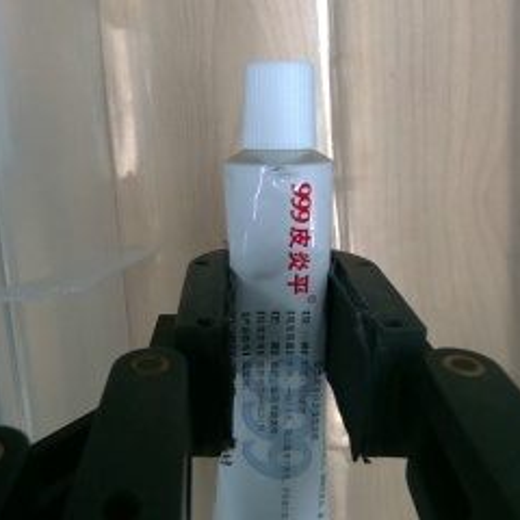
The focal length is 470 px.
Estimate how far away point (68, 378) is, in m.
0.20
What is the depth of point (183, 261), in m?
0.20
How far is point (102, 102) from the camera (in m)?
0.19
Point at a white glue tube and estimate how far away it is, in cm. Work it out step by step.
Position in the image: (271, 484)
Opposite edges: (237, 289), (326, 291)
Size in the image = sqrt((326 - 237)^2 + (291 - 289)^2) = 89 px
Actual size: about 1.8 cm
Depth = focal length * actual size / size in the image = 470 * 1.8 / 89 = 9.5 cm
